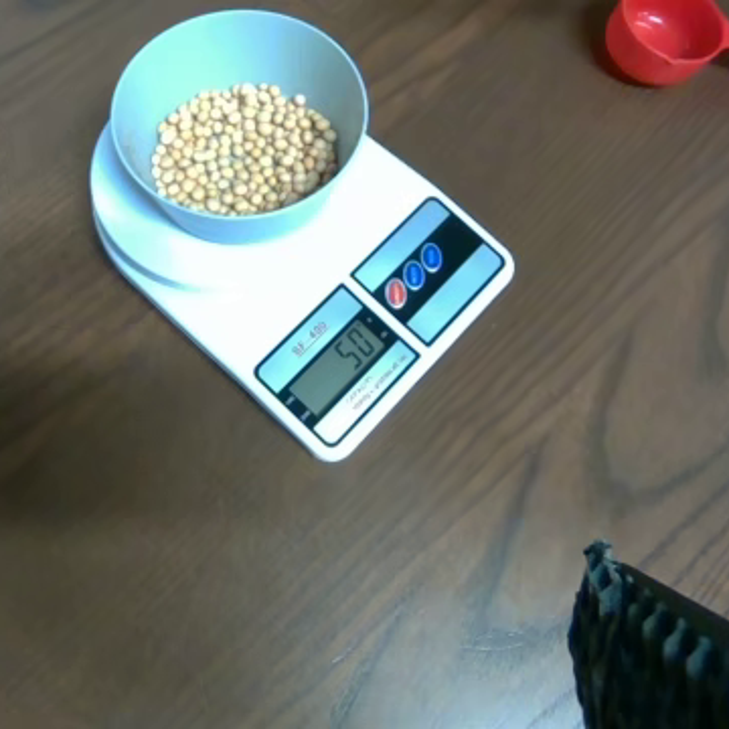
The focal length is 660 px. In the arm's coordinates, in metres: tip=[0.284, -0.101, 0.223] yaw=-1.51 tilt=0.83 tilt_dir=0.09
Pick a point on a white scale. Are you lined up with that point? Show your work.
White scale: pixel (223, 306)
Going straight down, the gripper lands at: (283, 613)
Gap right in the picture ≈ -0.030 m
Gap up in the picture ≈ 0.148 m
Picture right, in the arm's axes = (cos(yaw), sin(yaw)) = (cos(-1.51), sin(-1.51)) = (0.061, -0.998)
Picture up, in the arm's axes = (-sin(yaw), cos(yaw)) = (0.998, 0.061)
Move = gap right × picture right + gap up × picture up = -0.030 × (0.061, -0.998) + 0.148 × (0.998, 0.061) = (0.146, 0.039) m
New position = tip + move = (0.284, -0.101) + (0.146, 0.039) = (0.430, -0.062) m
Length of the move = √(0.146² + 0.039²) = 0.151 m
Lined up (within 0.02 m)? 0.151 ≥ 0.02, so no
